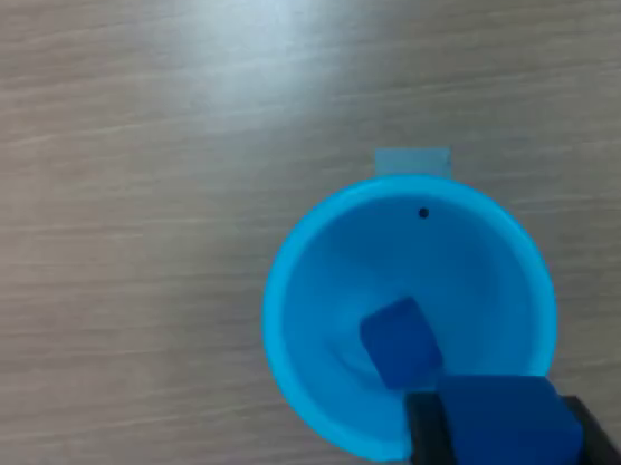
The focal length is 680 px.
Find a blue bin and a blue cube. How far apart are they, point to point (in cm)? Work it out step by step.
Blue bin: pixel (422, 239), depth ≈ 29.6 cm
Blue cube: pixel (398, 339), depth ≈ 27.4 cm
Difference in the image plane ≈ 4.1 cm
Depth difference = 29.6 - 27.4 = 2.2 cm
Straight-line distance = √(difference in the image plane² + depth difference²) = √(4.1² + 2.2²) = 4.7 cm
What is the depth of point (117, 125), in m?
0.30
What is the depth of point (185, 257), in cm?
30.8
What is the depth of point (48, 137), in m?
0.31
